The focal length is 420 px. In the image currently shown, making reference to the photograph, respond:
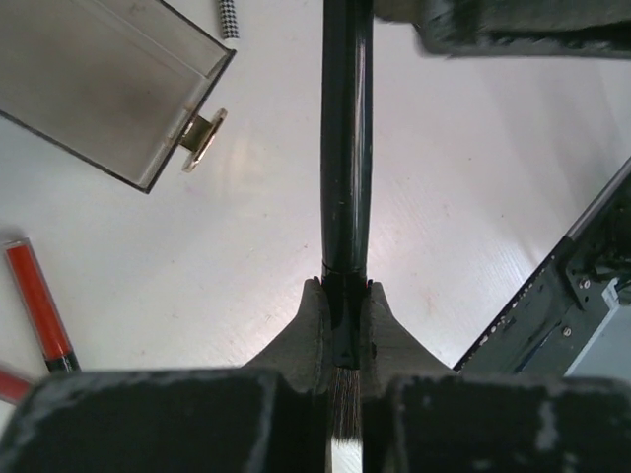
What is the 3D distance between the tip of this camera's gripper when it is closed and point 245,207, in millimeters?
150

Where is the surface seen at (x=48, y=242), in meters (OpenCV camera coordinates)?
(-0.144, 0.003, 0.242)

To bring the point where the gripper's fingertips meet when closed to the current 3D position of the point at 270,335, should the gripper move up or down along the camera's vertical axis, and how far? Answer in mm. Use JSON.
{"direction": "down", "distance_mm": 51}

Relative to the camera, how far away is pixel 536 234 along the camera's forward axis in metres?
0.395

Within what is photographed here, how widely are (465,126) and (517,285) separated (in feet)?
0.530

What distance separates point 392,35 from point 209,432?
0.329 metres

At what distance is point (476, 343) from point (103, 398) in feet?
1.284

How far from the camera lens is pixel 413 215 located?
335 millimetres

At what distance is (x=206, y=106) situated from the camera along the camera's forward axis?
10.46 inches

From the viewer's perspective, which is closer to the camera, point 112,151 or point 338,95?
point 338,95

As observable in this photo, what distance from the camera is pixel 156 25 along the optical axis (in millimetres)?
250

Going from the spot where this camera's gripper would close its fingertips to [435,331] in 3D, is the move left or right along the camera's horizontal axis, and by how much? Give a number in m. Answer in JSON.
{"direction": "right", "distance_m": 0.091}

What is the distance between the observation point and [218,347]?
0.935ft

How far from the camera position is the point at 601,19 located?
0.076 meters

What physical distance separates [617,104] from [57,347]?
538 millimetres

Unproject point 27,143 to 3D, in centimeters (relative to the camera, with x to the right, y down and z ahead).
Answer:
(-15.0, -4.9, 23.4)

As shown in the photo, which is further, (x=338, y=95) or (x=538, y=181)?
(x=538, y=181)

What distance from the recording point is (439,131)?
1.103 feet

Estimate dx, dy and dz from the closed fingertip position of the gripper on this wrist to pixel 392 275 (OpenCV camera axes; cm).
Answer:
(5.0, 1.3, 18.5)

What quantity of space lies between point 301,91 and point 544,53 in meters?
0.223

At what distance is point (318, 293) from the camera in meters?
0.124

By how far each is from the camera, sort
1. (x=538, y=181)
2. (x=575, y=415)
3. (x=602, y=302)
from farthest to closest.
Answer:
(x=602, y=302) → (x=538, y=181) → (x=575, y=415)

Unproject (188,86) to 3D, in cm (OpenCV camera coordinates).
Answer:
(-7.5, -9.0, 26.1)

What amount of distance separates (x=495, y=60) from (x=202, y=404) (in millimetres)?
394

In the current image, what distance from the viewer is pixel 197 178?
0.882ft

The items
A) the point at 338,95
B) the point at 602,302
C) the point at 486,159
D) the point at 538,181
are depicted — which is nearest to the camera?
the point at 338,95

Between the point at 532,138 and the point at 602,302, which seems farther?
the point at 602,302
